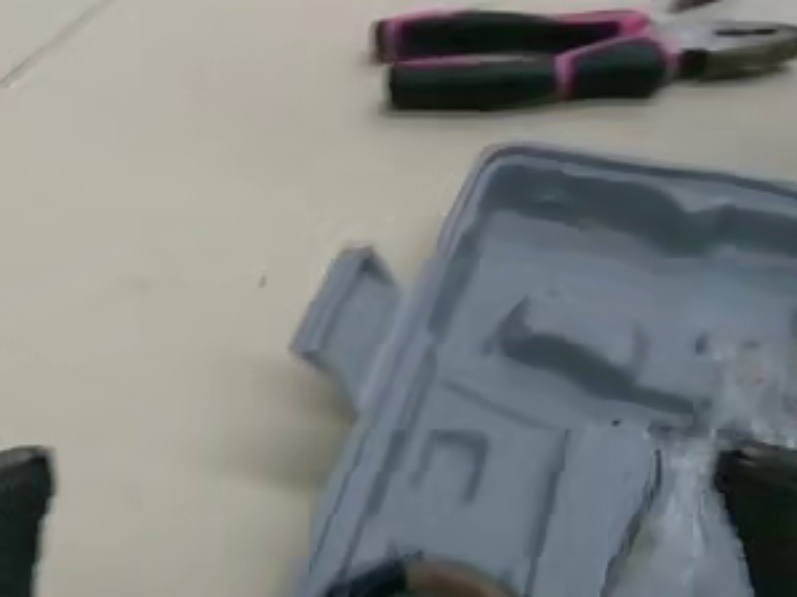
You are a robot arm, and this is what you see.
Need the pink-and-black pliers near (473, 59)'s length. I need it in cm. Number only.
14.3

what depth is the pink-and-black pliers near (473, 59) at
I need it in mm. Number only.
360

